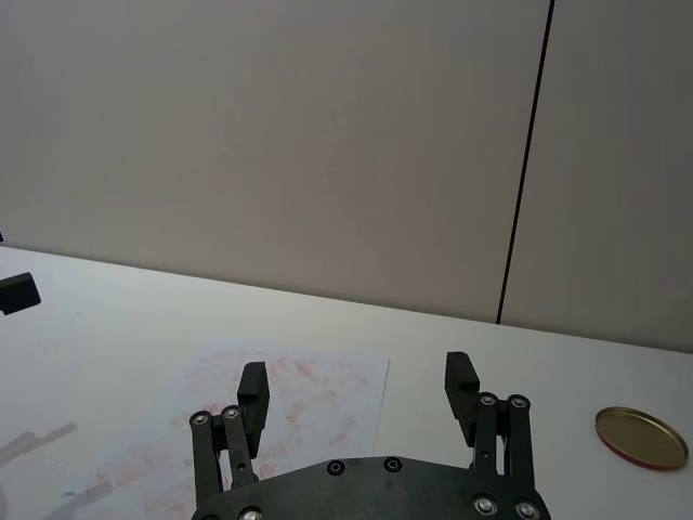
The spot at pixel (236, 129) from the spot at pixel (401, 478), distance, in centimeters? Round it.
50

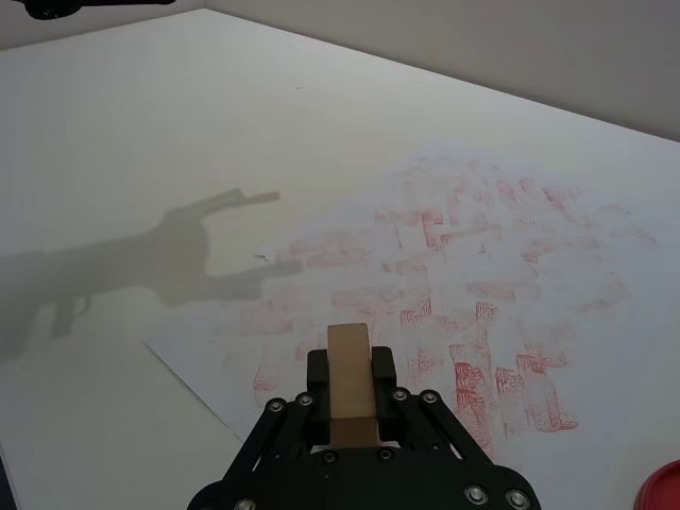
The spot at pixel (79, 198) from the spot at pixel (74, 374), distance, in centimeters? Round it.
17

